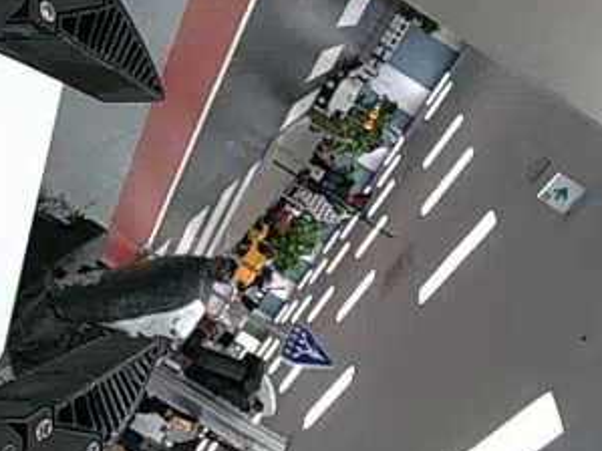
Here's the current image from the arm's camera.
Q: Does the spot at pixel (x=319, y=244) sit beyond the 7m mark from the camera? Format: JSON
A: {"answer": true}
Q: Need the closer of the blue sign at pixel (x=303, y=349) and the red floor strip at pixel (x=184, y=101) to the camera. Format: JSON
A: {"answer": "red floor strip"}
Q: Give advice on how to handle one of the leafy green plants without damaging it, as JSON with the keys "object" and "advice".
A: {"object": "leafy green plant", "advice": "Hold it by its base or container rather than its leaves, and move it slowly while keeping it upright."}
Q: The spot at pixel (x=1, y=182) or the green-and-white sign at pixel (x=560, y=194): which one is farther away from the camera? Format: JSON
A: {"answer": "green-and-white sign"}
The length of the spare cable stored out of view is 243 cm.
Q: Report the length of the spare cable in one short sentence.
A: The spare cable is 243 cm long.
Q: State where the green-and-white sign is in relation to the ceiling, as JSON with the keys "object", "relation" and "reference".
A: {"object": "green-and-white sign", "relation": "under", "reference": "ceiling"}
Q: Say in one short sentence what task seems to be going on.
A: No clear task is going on; the gripper is open and the camera is looking out across a large, busy indoor space.
